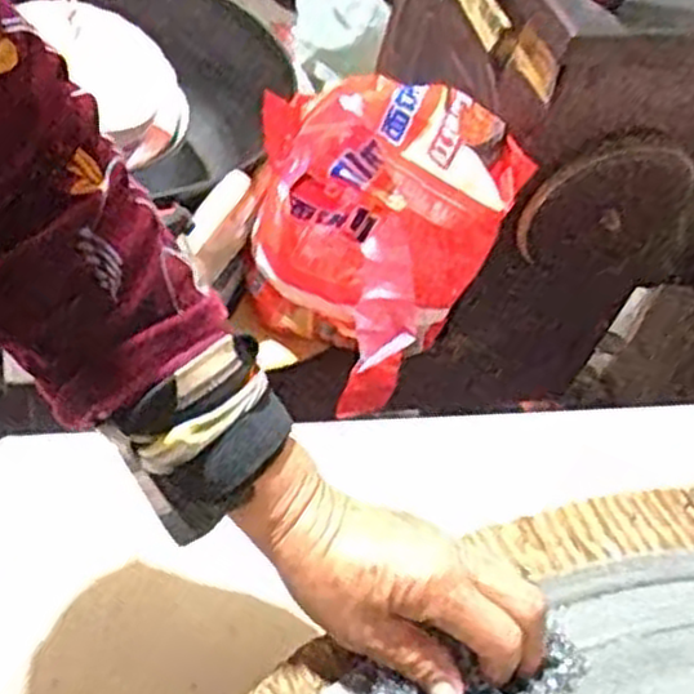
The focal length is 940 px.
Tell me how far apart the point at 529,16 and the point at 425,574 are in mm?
444

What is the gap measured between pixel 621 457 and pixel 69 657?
0.420m

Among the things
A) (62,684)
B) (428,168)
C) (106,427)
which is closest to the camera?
(106,427)

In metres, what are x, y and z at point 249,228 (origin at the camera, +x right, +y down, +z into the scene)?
(-0.082, -0.095, 0.767)

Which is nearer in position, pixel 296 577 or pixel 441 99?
pixel 296 577

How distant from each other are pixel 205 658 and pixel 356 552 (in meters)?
0.152

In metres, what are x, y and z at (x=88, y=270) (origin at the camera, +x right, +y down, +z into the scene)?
(-0.099, -0.029, 0.347)

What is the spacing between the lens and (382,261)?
0.746 meters

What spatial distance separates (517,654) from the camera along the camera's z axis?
1.391 ft

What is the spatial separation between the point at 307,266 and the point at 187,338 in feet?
1.215

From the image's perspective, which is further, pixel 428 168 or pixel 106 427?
pixel 428 168

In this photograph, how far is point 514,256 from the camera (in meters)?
0.805

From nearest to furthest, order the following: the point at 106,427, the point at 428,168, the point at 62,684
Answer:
the point at 106,427, the point at 62,684, the point at 428,168

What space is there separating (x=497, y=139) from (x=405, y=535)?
0.391 meters

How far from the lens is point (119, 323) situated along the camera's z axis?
1.168 feet

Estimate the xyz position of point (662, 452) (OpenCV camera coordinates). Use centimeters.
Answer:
(22.2, 7.8, 71.5)

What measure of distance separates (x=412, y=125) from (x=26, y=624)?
0.427 metres

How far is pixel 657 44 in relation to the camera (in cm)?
65.8

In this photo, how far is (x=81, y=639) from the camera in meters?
0.488

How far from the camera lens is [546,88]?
701mm

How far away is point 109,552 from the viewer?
52.0cm

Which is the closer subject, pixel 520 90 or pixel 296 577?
pixel 296 577

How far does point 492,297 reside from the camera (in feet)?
2.825
